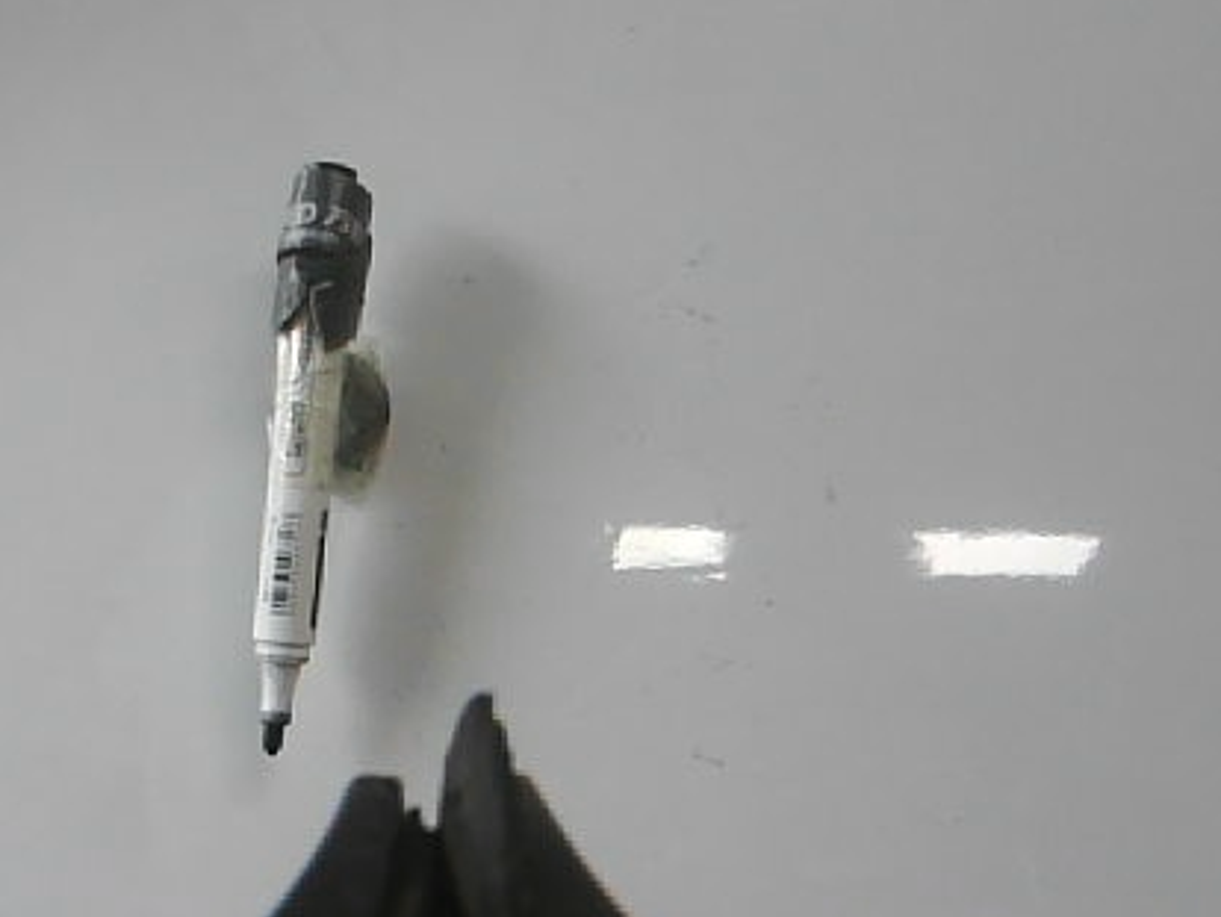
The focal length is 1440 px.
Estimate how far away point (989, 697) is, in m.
0.35
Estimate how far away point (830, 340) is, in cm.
35.6
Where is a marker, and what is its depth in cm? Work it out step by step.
Location: (322, 252)
Edges: (296, 681), (330, 163)
Size in the image = sqrt((330 - 296)**2 + (681 - 163)**2) = 519 px
Actual size ~ 11.7 cm
Distance = focal length * actual size / size in the image = 1440 * 11.7 / 519 = 32.5 cm
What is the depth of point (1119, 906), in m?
0.34
